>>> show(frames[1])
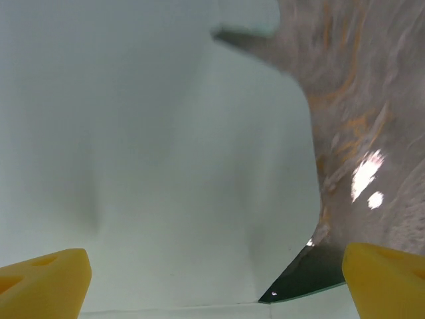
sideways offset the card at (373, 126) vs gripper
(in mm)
Right: 65 mm
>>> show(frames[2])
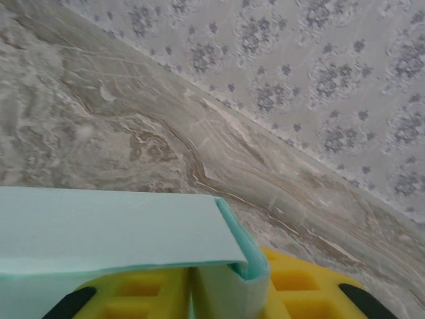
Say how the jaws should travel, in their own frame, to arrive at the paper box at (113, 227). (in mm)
Left: 31 mm, up: 22 mm, back: 9 mm
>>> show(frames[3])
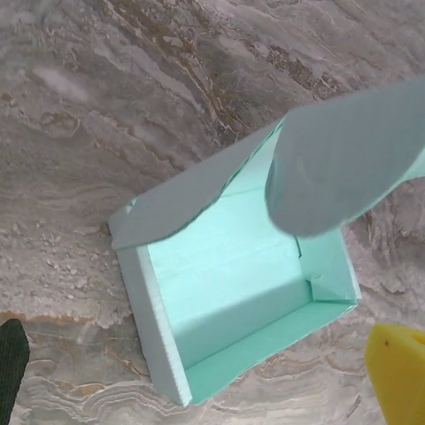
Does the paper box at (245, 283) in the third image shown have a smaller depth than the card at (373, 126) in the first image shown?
Nope
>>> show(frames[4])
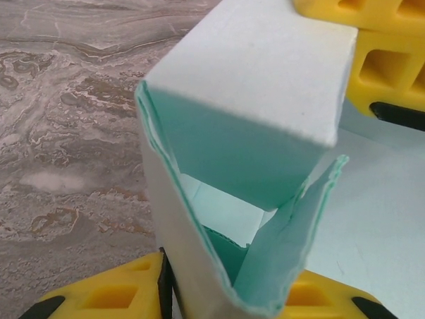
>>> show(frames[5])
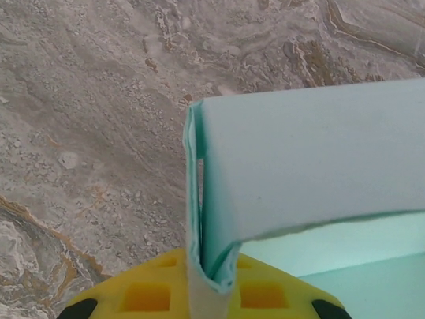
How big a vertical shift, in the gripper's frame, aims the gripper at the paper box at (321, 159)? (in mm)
Up: 38 mm
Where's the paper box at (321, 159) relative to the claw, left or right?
Right
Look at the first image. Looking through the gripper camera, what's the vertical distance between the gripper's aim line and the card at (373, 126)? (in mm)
Up: 39 mm
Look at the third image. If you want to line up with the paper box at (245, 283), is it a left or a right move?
Right
